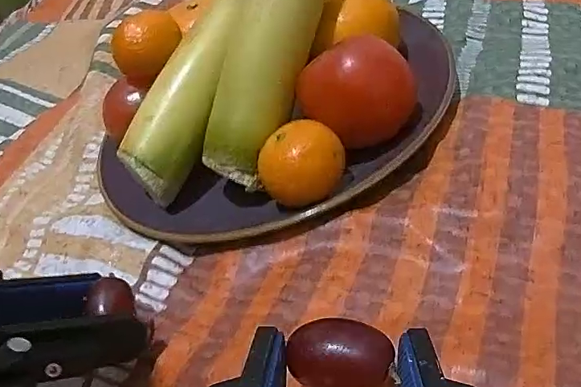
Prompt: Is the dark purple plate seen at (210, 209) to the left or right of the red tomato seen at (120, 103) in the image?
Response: right

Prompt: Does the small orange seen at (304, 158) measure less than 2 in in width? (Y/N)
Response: Y

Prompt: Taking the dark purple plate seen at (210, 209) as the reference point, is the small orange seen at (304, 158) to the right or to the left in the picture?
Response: right

